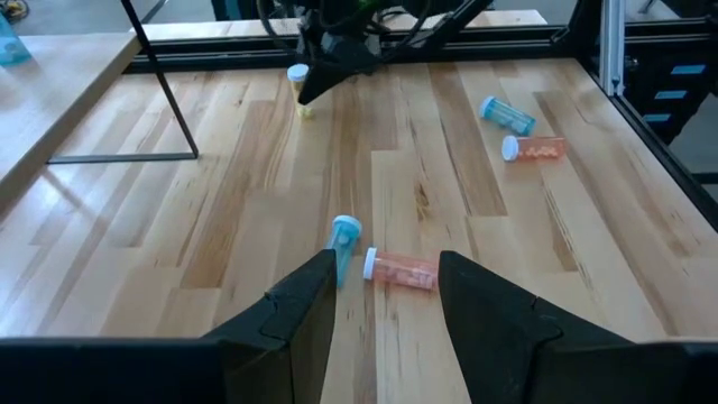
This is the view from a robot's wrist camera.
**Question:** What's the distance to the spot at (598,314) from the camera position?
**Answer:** Somewhere near 28 cm.

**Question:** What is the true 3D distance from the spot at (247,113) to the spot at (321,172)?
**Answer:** 16 cm or so.

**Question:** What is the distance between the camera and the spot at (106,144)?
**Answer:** It's about 45 cm away.

